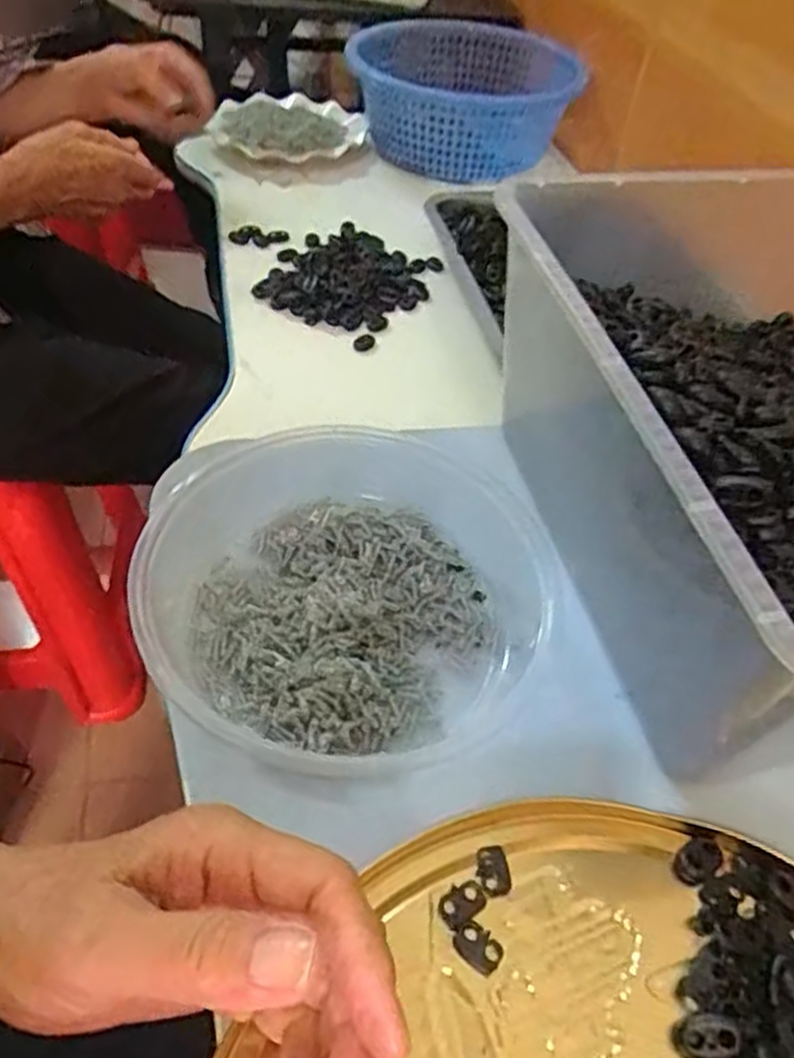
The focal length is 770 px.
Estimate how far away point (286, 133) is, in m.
0.929
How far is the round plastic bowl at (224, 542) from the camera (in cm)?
37.7
